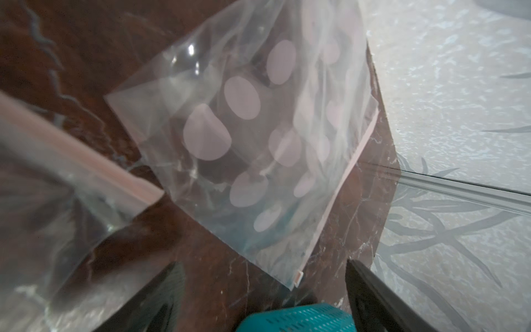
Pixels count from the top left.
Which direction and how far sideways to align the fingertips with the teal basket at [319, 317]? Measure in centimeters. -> right by 6.0 centimeters
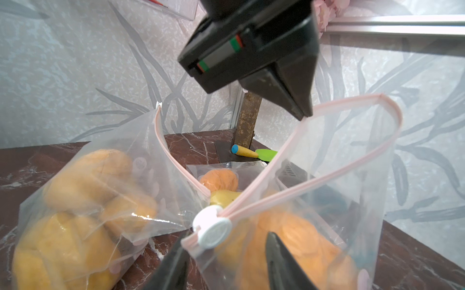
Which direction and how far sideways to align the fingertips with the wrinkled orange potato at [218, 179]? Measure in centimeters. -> left by 1.7 centimeters
